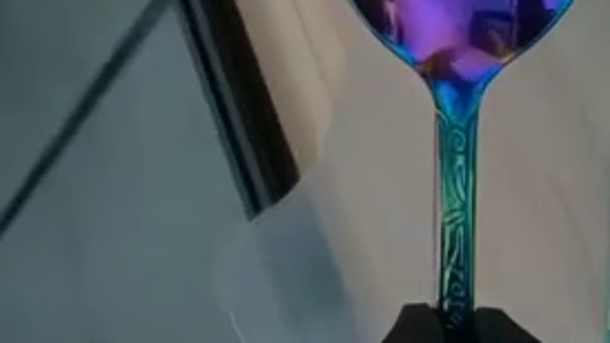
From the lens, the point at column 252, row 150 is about 0.308 m away.
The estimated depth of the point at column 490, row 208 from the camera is 0.236 m.
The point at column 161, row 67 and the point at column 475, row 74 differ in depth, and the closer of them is the point at column 475, row 74.
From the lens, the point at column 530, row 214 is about 0.223 m away.
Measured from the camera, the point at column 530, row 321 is 0.226 m away.
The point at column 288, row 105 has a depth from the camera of 0.314 m.
